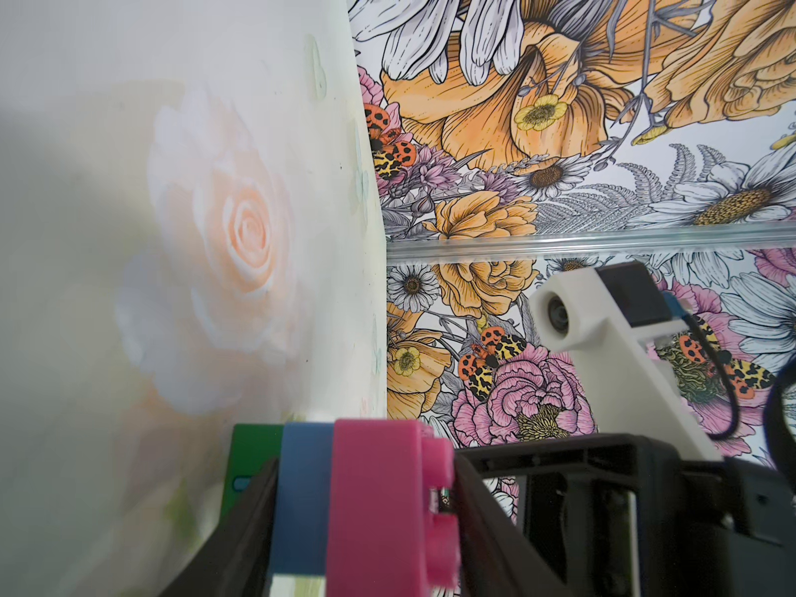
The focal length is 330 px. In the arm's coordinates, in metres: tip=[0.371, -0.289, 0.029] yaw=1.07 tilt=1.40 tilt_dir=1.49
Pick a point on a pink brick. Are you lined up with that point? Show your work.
Pink brick: at (382, 506)
Where the gripper would land, going straight down: (252, 464)
Gap right in the image ≈ -0.021 m, ignoring height (the point only appears right of the landing spot because of the viewpoint)
Gap up in the image ≈ 0.008 m, ignoring height (the point only appears below the landing spot because of the viewpoint)
Image right, in the arm's axes = (cos(yaw), sin(yaw)) = (cos(1.07), sin(1.07)) = (0.480, 0.877)
Image up, in the arm's axes = (-sin(yaw), cos(yaw)) = (-0.877, 0.480)
Move = gap right × image right + gap up × image up = -0.021 × (0.480, 0.877) + 0.008 × (-0.877, 0.480) = (-0.017, -0.015) m
Target = tip + move = (0.371, -0.289) + (-0.017, -0.015) = (0.354, -0.304) m
Length of the move = √((-0.017)² + (-0.015)²) = 0.023 m
Lined up (within 0.02 m)? 0.023 ≥ 0.02, so no
